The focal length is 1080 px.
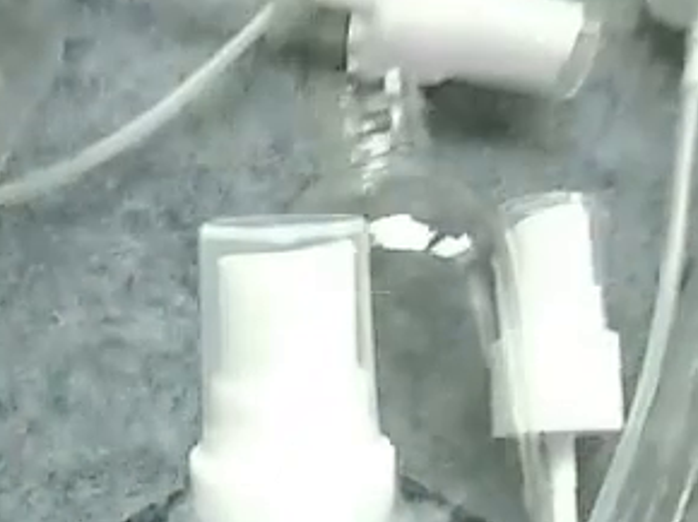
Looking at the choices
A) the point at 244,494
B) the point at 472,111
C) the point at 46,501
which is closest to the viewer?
the point at 244,494

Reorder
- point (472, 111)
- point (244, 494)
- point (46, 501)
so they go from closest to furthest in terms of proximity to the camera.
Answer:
point (244, 494)
point (46, 501)
point (472, 111)

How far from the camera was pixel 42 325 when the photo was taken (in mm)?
188

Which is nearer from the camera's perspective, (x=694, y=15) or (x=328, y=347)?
(x=328, y=347)

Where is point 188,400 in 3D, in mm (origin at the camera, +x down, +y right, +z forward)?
(25, -29, 192)

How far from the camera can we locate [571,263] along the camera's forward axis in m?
0.195

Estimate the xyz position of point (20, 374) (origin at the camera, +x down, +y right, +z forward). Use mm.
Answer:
(20, -58, 186)

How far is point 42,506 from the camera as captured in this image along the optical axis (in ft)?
0.603

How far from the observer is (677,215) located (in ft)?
0.720

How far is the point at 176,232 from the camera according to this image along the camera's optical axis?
19.6cm

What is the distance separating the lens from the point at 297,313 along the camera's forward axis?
4.64 inches

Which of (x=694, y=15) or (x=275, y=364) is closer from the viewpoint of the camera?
(x=275, y=364)

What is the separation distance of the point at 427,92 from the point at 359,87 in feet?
0.043

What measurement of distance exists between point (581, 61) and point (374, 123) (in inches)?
1.51

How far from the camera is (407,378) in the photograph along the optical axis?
0.662 ft

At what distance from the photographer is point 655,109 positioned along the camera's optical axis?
22.1 centimetres

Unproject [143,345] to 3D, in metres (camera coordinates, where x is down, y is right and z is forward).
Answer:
(0.015, -0.037, 0.192)

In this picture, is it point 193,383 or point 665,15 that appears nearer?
point 193,383

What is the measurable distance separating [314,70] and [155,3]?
0.103 feet

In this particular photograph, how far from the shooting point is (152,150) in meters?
0.197

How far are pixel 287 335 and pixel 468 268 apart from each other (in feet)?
0.311

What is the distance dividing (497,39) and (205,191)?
58 millimetres

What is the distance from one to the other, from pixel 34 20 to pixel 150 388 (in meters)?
0.069
